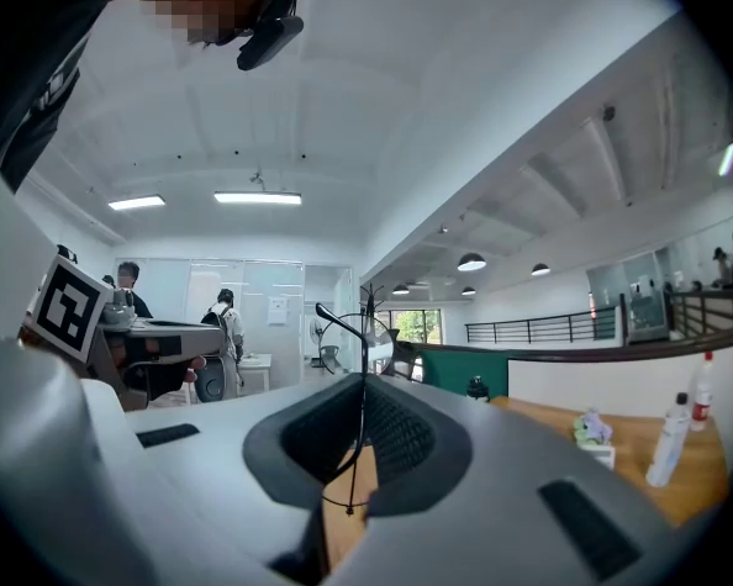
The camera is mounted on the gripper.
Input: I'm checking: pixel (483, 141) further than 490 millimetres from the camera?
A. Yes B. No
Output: A. Yes
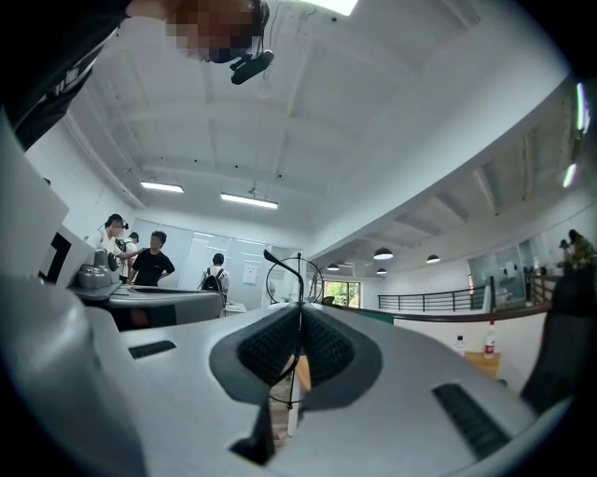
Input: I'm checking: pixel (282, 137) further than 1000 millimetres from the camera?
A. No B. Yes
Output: B. Yes
